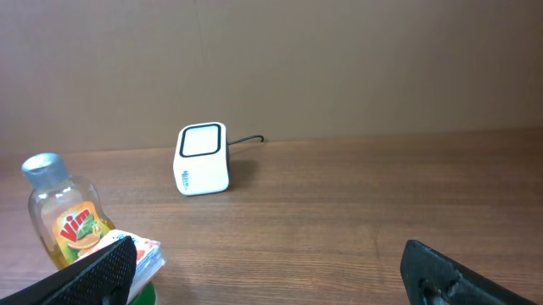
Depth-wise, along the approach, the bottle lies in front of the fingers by 5.8 in.
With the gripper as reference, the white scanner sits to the left.
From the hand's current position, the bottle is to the left.
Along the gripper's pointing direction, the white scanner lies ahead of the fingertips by 13.2 in.
